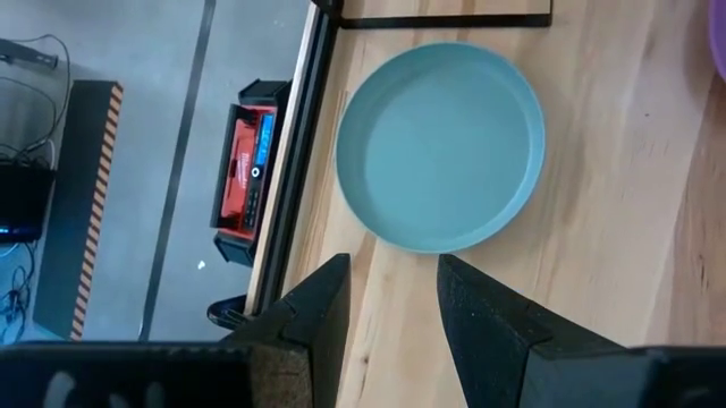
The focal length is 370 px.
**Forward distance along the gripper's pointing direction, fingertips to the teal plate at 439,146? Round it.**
The teal plate at 439,146 is 24 cm ahead.

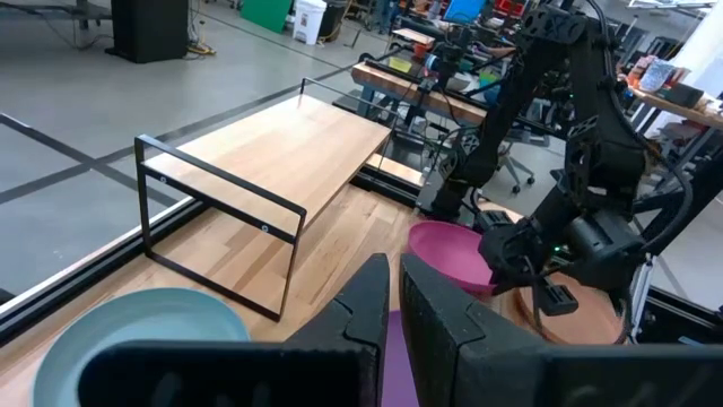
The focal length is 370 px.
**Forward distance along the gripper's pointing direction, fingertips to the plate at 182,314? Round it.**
The plate at 182,314 is 26 cm ahead.

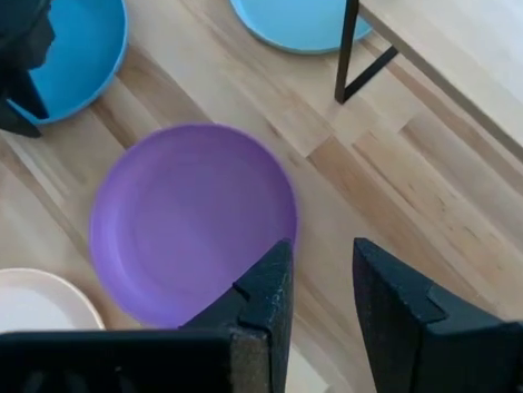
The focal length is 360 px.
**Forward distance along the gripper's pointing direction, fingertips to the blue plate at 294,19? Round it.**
The blue plate at 294,19 is 35 cm ahead.

